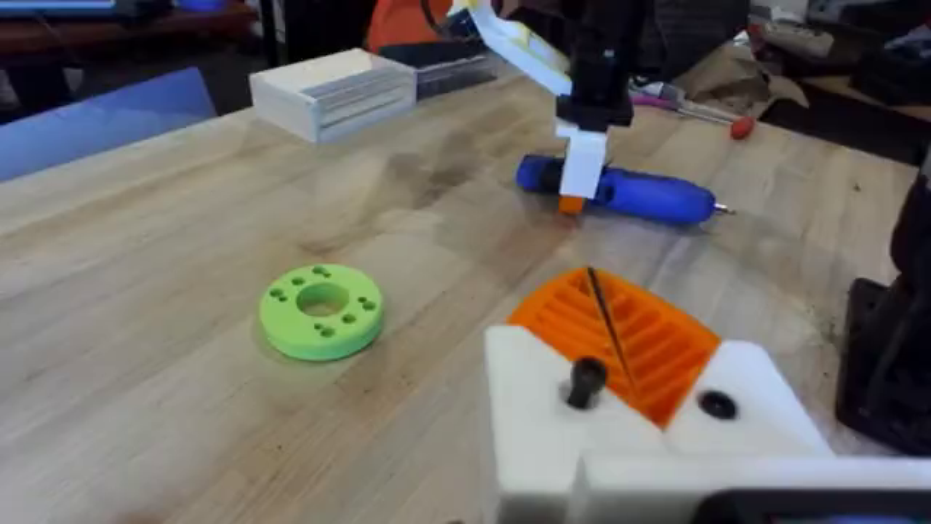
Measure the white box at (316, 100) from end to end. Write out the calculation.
Actual span ≈ 20.9 cm
Endpoints: (259, 115), (414, 77)
Span in the image = √((414 − 259)² + (115 − 77)²) = 160 px
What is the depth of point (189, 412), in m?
0.324
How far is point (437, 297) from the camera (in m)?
0.429
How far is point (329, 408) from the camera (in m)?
0.336
